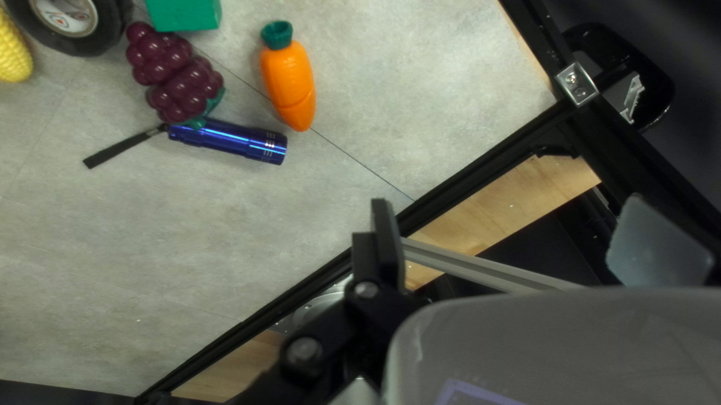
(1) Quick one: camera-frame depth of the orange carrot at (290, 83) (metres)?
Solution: roughly 0.271 m
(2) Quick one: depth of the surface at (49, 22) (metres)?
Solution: roughly 0.224 m
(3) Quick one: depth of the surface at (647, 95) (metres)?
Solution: roughly 0.365 m
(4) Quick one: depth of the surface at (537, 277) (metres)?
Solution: roughly 0.330 m
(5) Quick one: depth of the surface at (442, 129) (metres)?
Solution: roughly 0.359 m
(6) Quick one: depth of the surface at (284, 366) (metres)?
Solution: roughly 0.093 m
